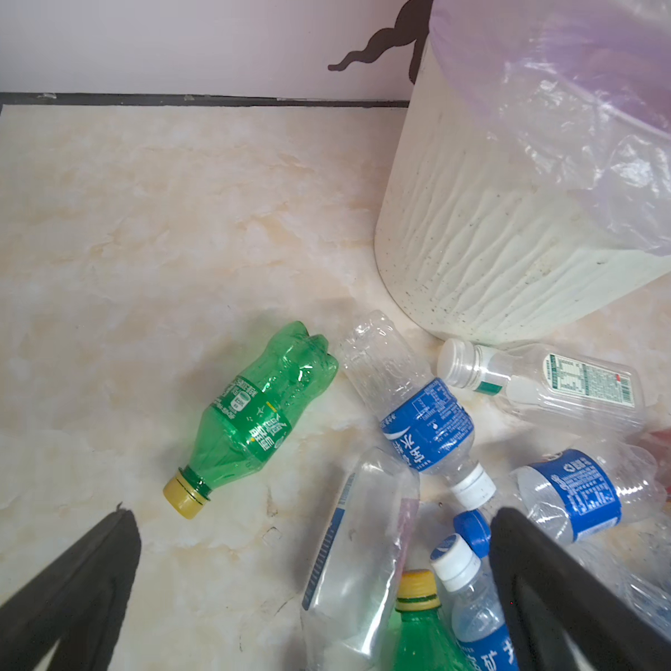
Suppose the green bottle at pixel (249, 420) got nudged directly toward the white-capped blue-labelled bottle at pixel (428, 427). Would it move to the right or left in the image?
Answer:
right
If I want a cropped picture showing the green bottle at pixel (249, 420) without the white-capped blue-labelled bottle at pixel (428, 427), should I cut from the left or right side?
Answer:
right
